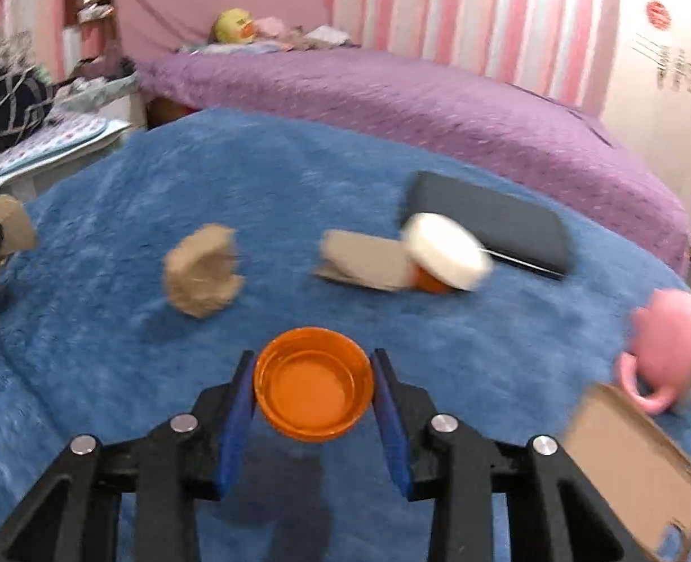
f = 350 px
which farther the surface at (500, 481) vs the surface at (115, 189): The surface at (115, 189).
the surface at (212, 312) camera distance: 0.181 metres.
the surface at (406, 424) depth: 0.081 metres.
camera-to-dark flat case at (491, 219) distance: 0.268 metres.
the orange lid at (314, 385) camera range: 0.113 metres.
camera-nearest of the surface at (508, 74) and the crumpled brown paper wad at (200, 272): The crumpled brown paper wad at (200, 272).
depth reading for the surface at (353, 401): 0.111 metres.
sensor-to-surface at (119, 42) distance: 1.008 metres.
